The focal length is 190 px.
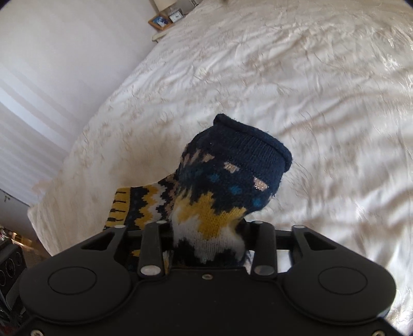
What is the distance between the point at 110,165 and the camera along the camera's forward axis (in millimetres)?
486

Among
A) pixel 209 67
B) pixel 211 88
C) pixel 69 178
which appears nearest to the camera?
pixel 211 88

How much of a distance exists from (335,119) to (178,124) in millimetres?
311

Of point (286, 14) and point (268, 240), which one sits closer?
point (268, 240)

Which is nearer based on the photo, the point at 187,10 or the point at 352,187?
the point at 352,187

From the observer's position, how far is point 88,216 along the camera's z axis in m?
0.44

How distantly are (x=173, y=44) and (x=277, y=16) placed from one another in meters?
0.49

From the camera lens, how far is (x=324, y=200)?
0.661 feet

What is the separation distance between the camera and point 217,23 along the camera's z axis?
0.66 meters

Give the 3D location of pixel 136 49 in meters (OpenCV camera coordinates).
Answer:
(-0.656, -1.086, 1.406)

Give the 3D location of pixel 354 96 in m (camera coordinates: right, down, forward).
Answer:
(0.235, -0.118, 0.227)

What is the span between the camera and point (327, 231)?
18.4 cm

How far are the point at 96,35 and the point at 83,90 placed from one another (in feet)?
1.63

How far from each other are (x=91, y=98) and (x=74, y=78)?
22.6 cm

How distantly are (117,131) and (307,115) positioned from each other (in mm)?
534

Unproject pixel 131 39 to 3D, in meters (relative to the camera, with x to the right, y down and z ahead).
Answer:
(-0.687, -1.172, 1.339)

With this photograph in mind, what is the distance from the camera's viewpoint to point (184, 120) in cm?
40.7

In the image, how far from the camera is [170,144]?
0.39 meters

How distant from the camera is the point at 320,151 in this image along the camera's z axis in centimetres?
23.1

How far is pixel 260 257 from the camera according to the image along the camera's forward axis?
64 millimetres

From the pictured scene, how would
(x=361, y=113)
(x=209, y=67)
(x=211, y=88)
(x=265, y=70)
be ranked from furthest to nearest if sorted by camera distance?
(x=209, y=67), (x=211, y=88), (x=265, y=70), (x=361, y=113)

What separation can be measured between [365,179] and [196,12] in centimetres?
129.8
